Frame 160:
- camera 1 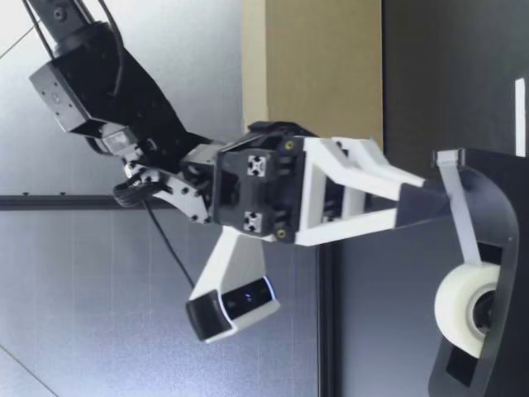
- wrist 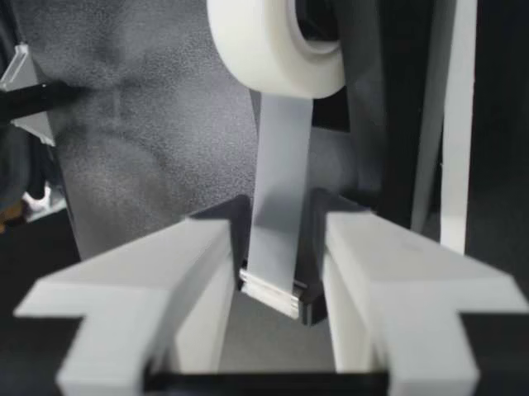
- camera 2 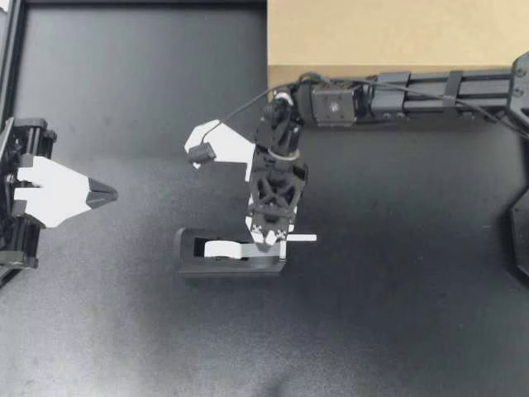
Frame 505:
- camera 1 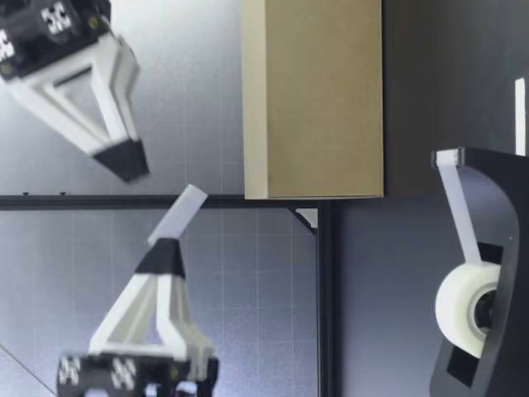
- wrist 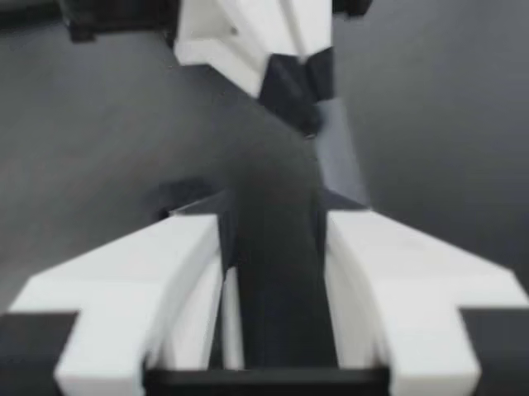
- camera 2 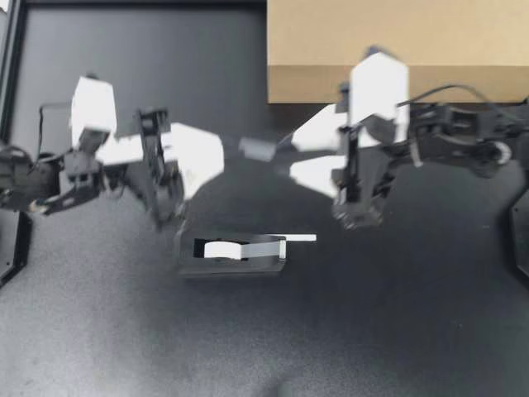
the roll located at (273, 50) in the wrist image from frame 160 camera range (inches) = 5.1
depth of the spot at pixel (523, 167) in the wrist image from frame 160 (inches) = 6.2
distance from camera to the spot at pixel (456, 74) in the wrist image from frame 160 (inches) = 6.4
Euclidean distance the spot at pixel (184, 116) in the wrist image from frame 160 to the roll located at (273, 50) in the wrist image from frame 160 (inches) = 5.7
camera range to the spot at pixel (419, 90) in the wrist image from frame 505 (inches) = 18.3
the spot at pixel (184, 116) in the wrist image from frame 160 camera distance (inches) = 10.6
